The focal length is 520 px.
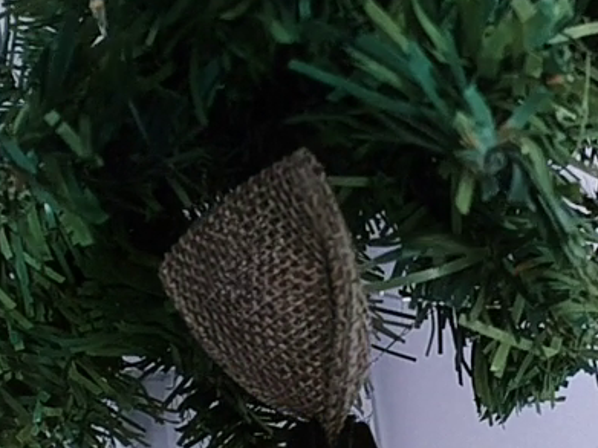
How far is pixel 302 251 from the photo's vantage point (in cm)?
8.6

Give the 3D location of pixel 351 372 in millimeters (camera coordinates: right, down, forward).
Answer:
(9, 26, 88)

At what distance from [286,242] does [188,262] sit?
1.8cm

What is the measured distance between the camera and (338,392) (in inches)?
3.46

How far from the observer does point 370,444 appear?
8.5 cm

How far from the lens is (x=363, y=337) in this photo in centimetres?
8.9

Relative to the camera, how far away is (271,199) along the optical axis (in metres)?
0.085

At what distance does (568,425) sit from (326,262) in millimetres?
485

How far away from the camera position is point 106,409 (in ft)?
0.346

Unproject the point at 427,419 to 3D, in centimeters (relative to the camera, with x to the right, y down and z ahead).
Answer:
(13.9, 21.8, 53.9)

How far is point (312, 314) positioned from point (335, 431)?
22mm

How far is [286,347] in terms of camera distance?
0.291 feet

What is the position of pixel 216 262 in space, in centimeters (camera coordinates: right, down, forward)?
(-1.4, 0.7, 8.9)

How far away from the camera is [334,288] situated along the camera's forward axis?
86 mm

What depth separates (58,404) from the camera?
0.097 meters
